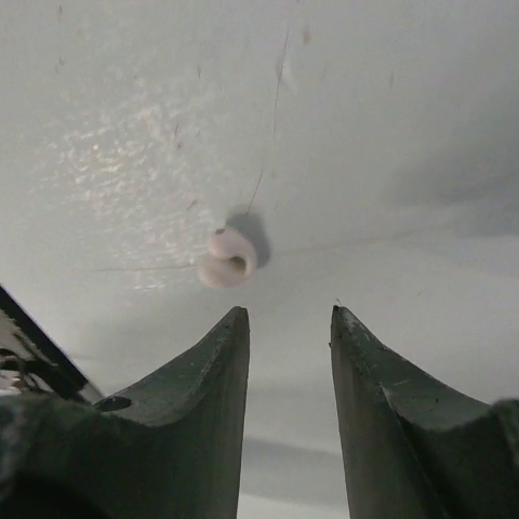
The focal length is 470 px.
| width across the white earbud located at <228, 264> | 2.1 centimetres |
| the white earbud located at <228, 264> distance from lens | 20.2 centimetres |
